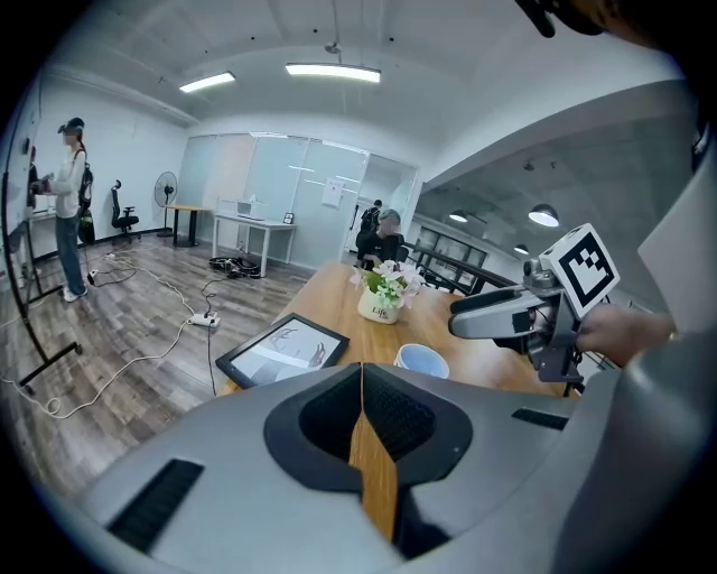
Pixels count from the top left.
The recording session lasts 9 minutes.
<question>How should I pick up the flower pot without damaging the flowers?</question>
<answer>Grip it gently around the pot itself and keep it upright, without squeezing the petals.</answer>
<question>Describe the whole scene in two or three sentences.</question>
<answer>A gripper is held over a wooden table that has a pot of flowers, a black-framed picture and a small round bowl or cup on it. Another gripper with a black-and-white square marker is on the right. Behind the table is a bright room with a grey wood-look floor, a white desk, a standing fan and people in the background.</answer>
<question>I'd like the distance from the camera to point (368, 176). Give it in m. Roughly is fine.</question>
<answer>3.2 m</answer>
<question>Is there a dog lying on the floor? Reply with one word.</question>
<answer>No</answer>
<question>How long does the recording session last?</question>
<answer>The recording session lasts 9 minutes.</answer>
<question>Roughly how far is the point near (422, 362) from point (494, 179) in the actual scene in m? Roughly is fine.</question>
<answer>4.4 m</answer>
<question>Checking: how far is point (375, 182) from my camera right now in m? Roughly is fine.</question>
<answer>3.3 m</answer>
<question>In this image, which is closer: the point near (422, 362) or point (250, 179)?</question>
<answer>the point near (422, 362)</answer>
